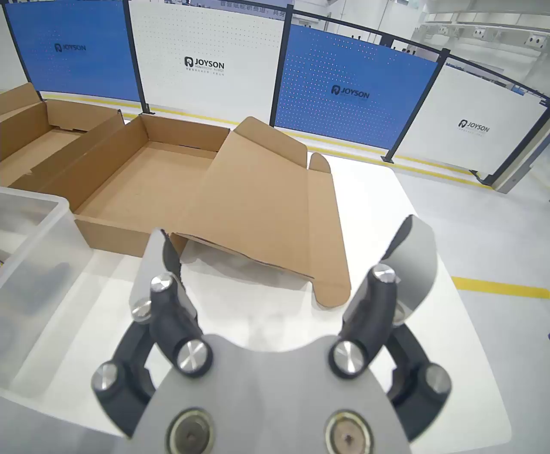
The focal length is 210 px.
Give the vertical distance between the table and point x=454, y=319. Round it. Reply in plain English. Its height is 0 in.
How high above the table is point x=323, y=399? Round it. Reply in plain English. Its height is 9 in.
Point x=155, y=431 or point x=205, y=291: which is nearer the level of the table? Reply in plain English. It's point x=205, y=291.
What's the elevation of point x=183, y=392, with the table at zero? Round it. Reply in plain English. Its height is 8 in.
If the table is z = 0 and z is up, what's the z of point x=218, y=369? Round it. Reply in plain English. It's 8 in up.
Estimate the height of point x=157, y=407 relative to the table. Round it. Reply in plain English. It's 8 in up.
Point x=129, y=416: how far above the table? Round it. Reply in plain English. Its height is 8 in.
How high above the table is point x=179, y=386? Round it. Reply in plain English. It's 8 in up.
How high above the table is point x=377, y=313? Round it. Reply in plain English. It's 9 in up.
